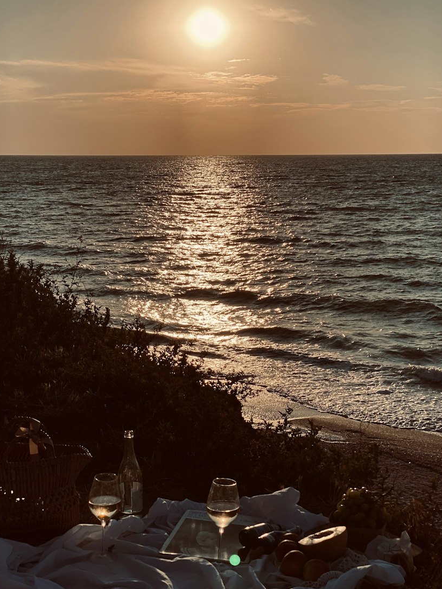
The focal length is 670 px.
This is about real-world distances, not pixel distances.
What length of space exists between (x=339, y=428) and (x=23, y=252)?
20.2 meters

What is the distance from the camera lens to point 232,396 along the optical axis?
813cm

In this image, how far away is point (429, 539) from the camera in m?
5.08

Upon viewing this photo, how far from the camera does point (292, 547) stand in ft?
14.6

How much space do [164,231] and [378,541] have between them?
115 feet

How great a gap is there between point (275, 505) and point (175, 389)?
263 cm

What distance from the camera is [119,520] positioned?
4.83m

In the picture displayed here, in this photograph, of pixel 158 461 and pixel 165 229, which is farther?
pixel 165 229

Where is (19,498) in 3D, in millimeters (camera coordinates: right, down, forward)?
(-1418, 1431, 4720)

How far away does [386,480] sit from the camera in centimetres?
746

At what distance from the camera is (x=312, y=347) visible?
14687 mm

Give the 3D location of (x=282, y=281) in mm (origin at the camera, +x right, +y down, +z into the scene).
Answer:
(2117, -436, 23209)

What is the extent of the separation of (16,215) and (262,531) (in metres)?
40.8

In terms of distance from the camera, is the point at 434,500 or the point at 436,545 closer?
the point at 436,545

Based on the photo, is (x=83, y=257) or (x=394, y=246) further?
(x=394, y=246)

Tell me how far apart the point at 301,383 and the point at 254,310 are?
688cm

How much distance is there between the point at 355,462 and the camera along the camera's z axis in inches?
250

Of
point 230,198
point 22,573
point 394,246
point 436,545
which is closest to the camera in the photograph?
point 22,573

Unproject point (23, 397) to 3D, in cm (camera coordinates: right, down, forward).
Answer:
(-215, 112, 732)

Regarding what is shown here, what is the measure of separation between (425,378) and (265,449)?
6959mm

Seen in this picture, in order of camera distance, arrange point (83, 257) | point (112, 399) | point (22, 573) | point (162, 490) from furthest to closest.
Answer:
1. point (83, 257)
2. point (112, 399)
3. point (162, 490)
4. point (22, 573)

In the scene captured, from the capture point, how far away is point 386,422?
33.3 ft

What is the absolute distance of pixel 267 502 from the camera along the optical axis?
512cm
